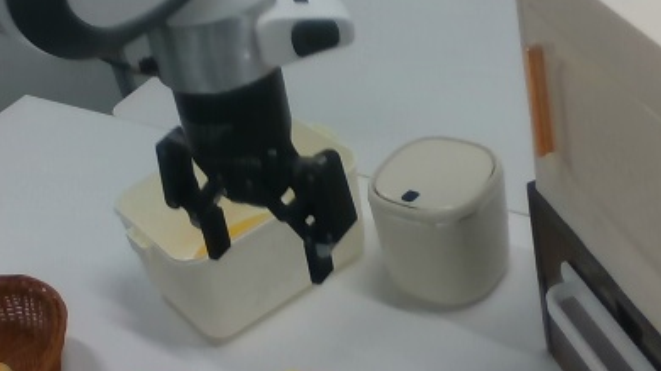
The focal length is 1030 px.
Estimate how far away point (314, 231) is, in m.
0.70
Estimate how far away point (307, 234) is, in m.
0.70
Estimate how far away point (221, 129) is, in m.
0.66
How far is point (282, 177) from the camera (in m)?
0.69
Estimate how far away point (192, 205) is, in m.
0.76
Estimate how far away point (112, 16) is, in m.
0.56
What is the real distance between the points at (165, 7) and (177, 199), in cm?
21.6
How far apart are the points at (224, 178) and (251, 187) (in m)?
0.02
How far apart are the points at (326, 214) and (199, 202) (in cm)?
11.1
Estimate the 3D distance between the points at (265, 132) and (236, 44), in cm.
7.1
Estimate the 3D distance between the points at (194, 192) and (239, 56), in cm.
16.8
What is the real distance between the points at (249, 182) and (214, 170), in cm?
3.0
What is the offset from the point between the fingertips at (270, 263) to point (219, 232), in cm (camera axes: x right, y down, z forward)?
-3.9, -2.1, 1.5
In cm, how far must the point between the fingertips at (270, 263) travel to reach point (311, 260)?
5.3
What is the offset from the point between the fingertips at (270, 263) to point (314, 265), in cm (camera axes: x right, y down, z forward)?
3.1, -0.4, -4.2
